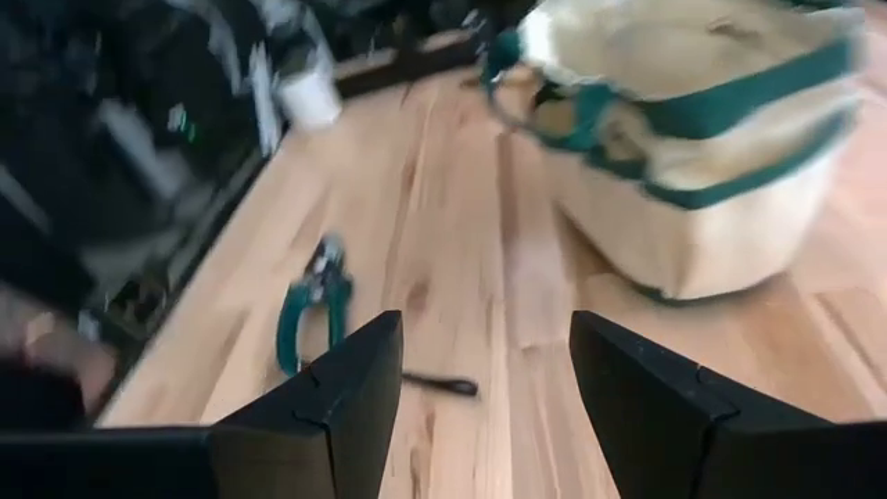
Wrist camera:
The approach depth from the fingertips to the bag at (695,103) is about 9.2cm.
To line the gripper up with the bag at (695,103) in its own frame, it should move 8.6cm to the right and 4.7cm up.
